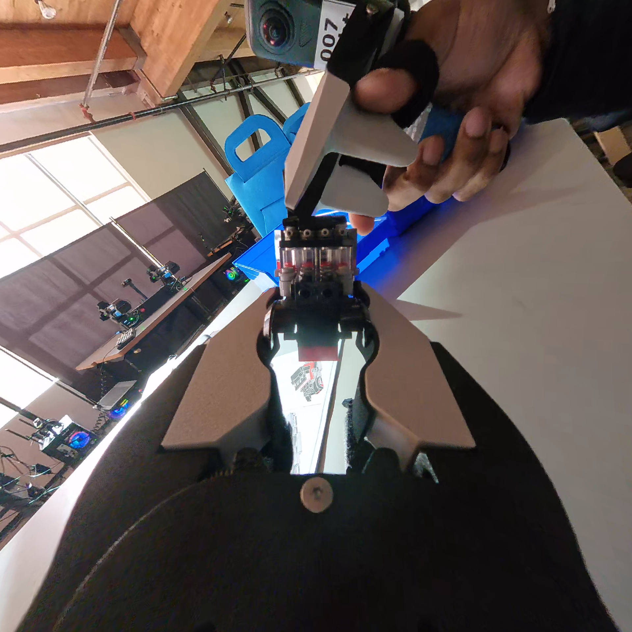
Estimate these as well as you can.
[INFO] measured distance point 180,368 to the blue bag near 260,171 (centimeters): 74
[INFO] measured distance point 10,233 to point 268,243 (centimeters): 395
[INFO] measured distance point 364,301 to point 155,313 (centimeters): 255
